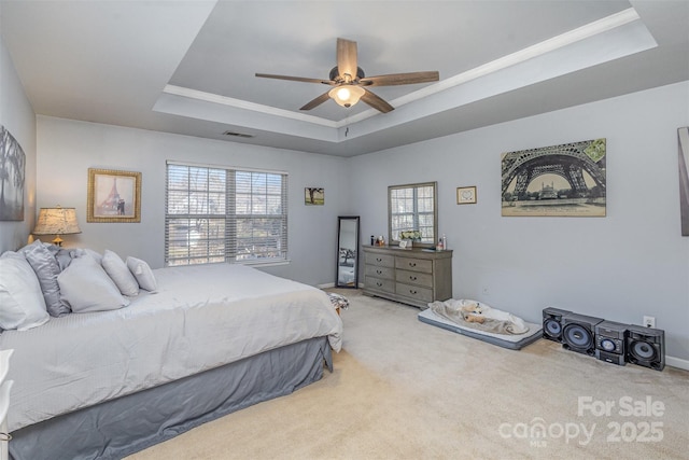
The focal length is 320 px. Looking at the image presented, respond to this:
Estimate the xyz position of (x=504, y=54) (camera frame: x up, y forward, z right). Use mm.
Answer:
(1566, 2898, 1427)

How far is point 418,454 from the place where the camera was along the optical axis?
1752 mm

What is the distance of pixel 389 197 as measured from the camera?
5488 mm

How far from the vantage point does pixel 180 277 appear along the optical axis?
3104 mm

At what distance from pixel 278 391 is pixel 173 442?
69 centimetres

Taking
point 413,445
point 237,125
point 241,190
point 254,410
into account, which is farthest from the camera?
point 241,190

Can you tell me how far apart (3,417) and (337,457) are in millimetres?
1452

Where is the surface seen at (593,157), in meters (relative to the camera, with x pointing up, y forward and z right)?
(0.73, 3.28, 2.52)

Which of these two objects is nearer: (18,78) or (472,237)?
(18,78)

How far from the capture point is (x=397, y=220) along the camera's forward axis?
537 cm

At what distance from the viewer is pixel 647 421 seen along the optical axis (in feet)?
6.72

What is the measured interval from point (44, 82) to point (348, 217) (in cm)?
429

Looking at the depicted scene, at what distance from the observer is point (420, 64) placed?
305cm

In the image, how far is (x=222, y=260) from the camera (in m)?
4.93

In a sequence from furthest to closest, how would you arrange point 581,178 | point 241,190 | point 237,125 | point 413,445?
point 241,190 > point 237,125 > point 581,178 > point 413,445

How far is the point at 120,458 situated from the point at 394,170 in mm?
4738

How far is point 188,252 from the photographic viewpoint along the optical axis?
4648 mm

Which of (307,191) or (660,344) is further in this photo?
(307,191)

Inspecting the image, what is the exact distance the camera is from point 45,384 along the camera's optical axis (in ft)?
5.01

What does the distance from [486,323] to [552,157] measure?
1.97 metres

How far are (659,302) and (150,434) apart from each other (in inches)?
162

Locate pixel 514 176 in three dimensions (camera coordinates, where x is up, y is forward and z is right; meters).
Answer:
(0.65, 3.90, 2.04)

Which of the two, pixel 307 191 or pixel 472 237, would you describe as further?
pixel 307 191
